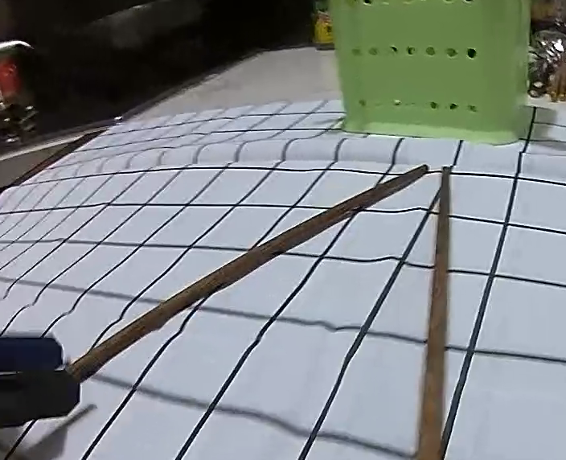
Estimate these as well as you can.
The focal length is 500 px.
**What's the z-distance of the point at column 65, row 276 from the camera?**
approx. 27.8 cm

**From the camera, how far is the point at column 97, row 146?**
approx. 55.5 cm

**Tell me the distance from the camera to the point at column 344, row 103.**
approx. 37.4 cm

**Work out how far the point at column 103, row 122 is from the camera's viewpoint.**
approx. 66.6 cm

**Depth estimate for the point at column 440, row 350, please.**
approx. 15.8 cm

